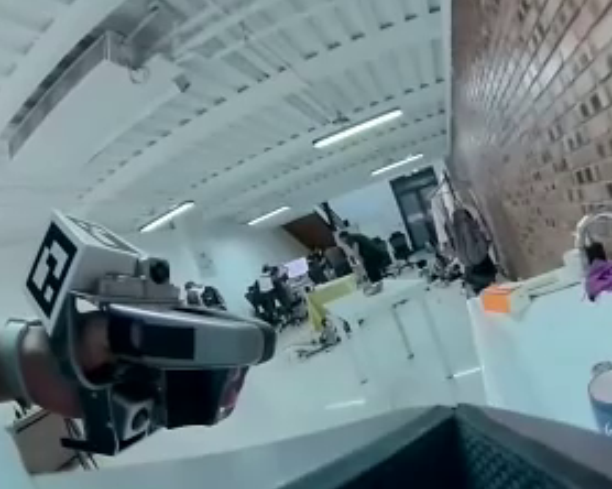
(1) Tell me which of point (x=373, y=64) and point (x=509, y=236) sits nearer to the lens.
Solution: For point (x=373, y=64) versus point (x=509, y=236), closer to the camera is point (x=509, y=236).
(2) farther from camera: point (x=412, y=287) than point (x=476, y=53)?
Solution: yes
(3) Which has the lower depth value, point (x=518, y=188) or point (x=428, y=386)?
Solution: Comparing point (x=518, y=188) and point (x=428, y=386), the smaller distance from the camera belongs to point (x=518, y=188).
(4) Need depth of point (x=181, y=38) from the camera.
Solution: From where the picture was taken, point (x=181, y=38) is about 2.08 m away.
(5) What is the true 3D distance from point (x=181, y=38) to point (x=428, y=386)?
Solution: distance from point (x=181, y=38) to point (x=428, y=386) is roughly 2.87 m
(6) What is the true 3D distance from point (x=476, y=53) to point (x=509, y=236)?
Solution: The actual distance between point (x=476, y=53) and point (x=509, y=236) is close to 1.58 m.
(7) distance point (x=412, y=287) and point (x=373, y=64)
Solution: Point (x=412, y=287) and point (x=373, y=64) sit about 2.54 m from each other.
